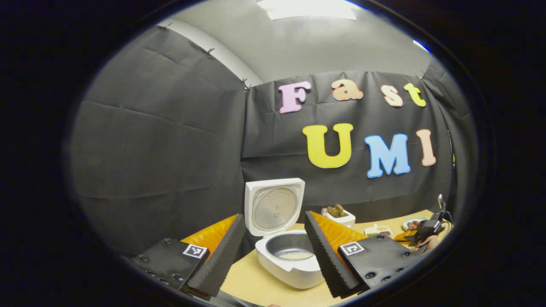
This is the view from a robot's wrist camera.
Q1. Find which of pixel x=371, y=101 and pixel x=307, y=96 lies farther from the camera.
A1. Pixel x=307, y=96.

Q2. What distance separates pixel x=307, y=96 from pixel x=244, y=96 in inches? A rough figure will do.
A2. About 27in.

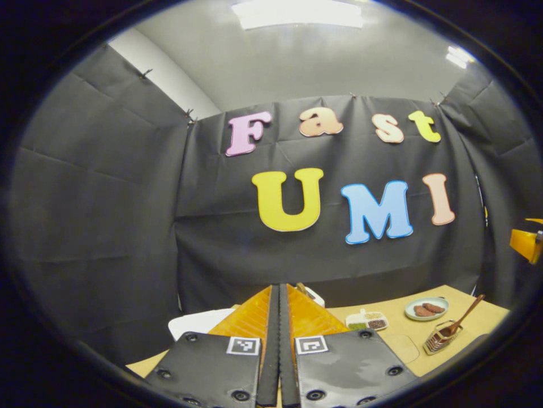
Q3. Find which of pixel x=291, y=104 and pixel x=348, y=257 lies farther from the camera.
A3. Pixel x=291, y=104.

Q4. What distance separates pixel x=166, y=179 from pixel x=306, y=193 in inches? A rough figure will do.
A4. About 34in.

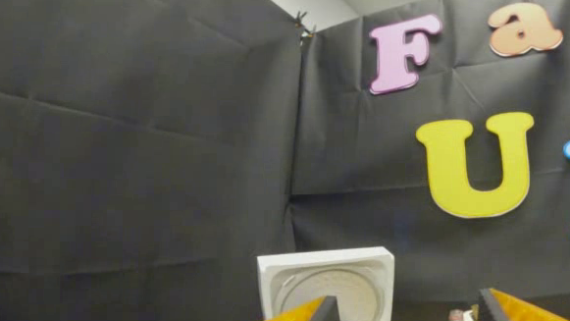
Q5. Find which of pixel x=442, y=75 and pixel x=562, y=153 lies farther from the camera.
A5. Pixel x=442, y=75.

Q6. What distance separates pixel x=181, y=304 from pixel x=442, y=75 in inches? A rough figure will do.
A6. About 46in.

